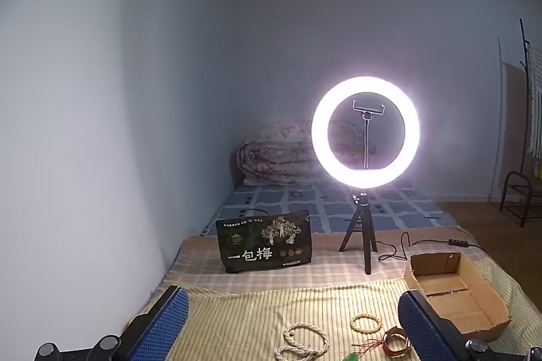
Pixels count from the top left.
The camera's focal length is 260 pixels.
[request] Hit the green pendant @ (353, 357) from its left side, as seen in the image: would it move toward the picture's middle?
A. no
B. yes
[reply] A
[request] If a lamp at the camera lit two equally pale objects, which would get more light, the tripod @ (362, 216) or the green pendant @ (353, 357)?
A. the green pendant
B. the tripod
[reply] A
[request] If the gripper always grabs whichever remaining object is closest to the camera, would it grab the green pendant @ (353, 357) later than the tripod @ (362, 216)?
A. no
B. yes
[reply] A
[request] Assuming x increases rightward, does the green pendant @ (353, 357) have a larger x-coordinate than the image's centre pixel?
A. no
B. yes
[reply] B
[request] To slide the tripod @ (362, 216) toward the centre of the photo, which side of it should you push on, left or right?
A. right
B. left
[reply] A
